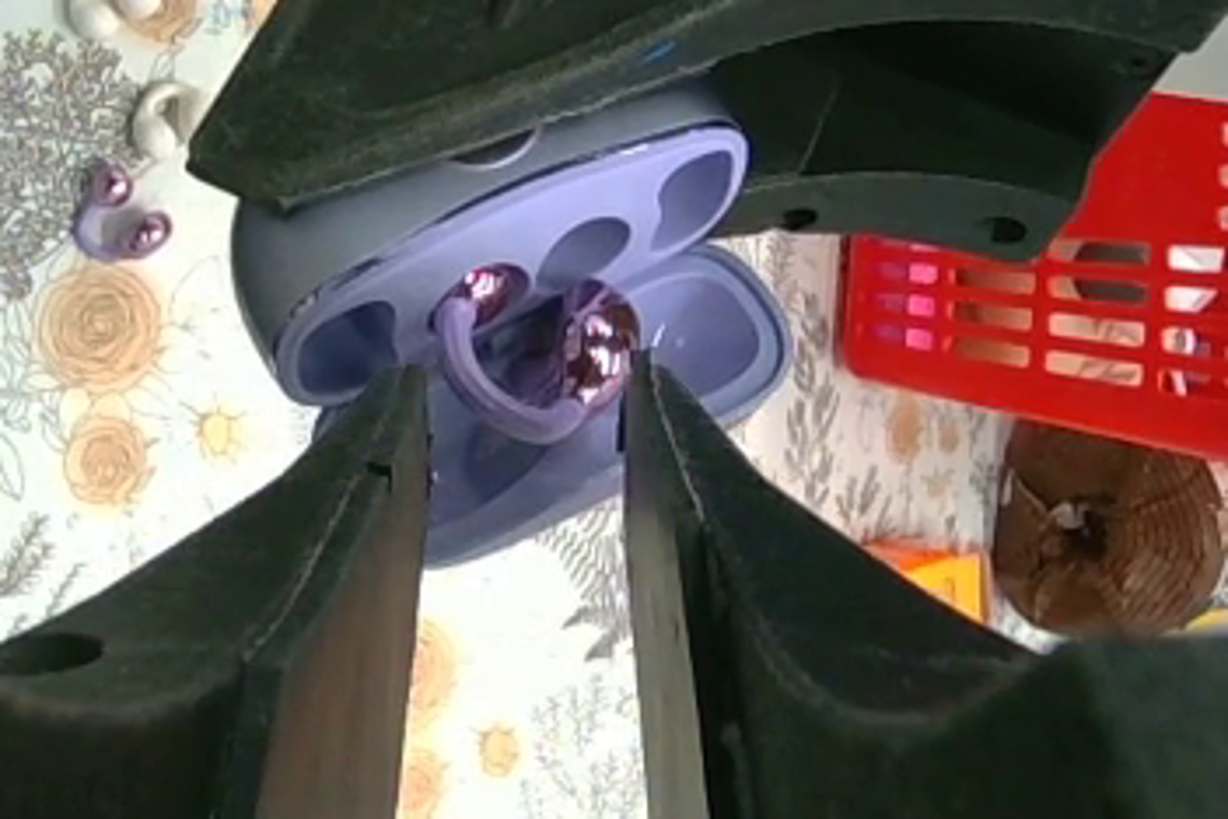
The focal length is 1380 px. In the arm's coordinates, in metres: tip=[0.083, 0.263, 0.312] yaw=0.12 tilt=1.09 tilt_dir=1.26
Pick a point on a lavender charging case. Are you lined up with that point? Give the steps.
Lavender charging case: pixel (617, 194)
Where the gripper would land, going straight down: (474, 384)
Error right in the picture: about 0.015 m
Error up in the picture: about 0.021 m
Picture right, in the arm's axes = (cos(yaw), sin(yaw)) = (cos(0.12), sin(0.12)) = (0.993, 0.120)
Picture up, in the arm's axes = (-sin(yaw), cos(yaw)) = (-0.120, 0.993)
Move = error right * picture right + error up * picture up = 0.015 * (0.993, 0.120) + 0.021 * (-0.120, 0.993) = (0.012, 0.023) m
New position = tip + move = (0.083, 0.263) + (0.012, 0.023) = (0.095, 0.286) m
Distance to move = sqrt(0.012^2 + 0.023^2) = 0.026 m
Lined up (within 0.02 m)? 0.026 >= 0.02, so no
